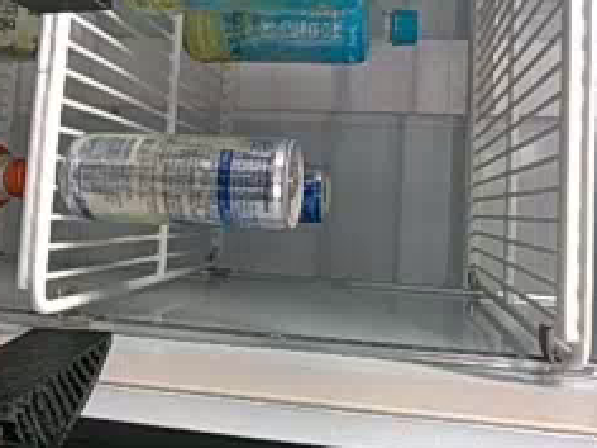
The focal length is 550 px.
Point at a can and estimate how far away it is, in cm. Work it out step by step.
Location: (153, 178)
Edge pixels: (59, 174), (302, 185)
Span in pixels = √((302 - 59)² + (185 - 174)²) = 243 px
Real span ≈ 14.2 cm
Depth = focal length · real span / span in pixels = 550 · 14.2 / 243 = 32.1 cm
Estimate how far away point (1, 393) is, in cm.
12.6
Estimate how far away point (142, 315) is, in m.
0.366
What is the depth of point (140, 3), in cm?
36.9
